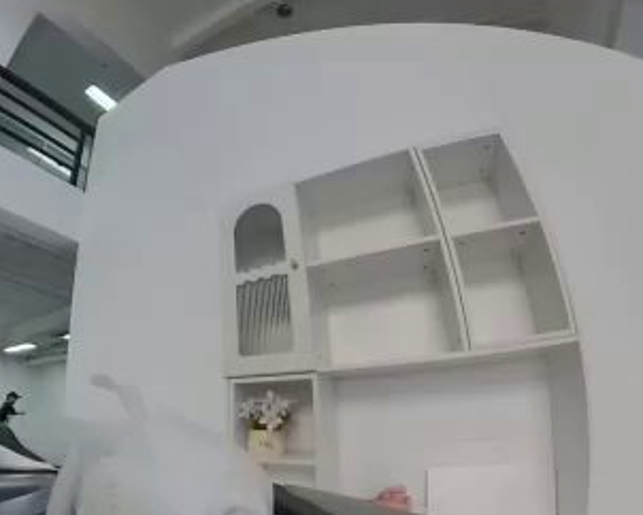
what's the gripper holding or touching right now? can't tell, no clear grip visible
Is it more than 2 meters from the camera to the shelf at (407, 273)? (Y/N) N
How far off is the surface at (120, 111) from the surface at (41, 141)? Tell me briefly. Straight line: 0.72 meters.
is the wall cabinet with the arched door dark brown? no, it's white
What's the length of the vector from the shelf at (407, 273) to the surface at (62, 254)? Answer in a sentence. My estimate is 2.39 meters.
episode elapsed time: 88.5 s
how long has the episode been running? 88.5 s
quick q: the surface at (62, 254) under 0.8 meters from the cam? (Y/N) N
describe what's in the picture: A white wall unit with open cubbies and an arched-panel door, a potted bunch of pale flowers in a lower cubby, a whitish translucent shape in the foreground, and a person in dark clothes far off at the left.
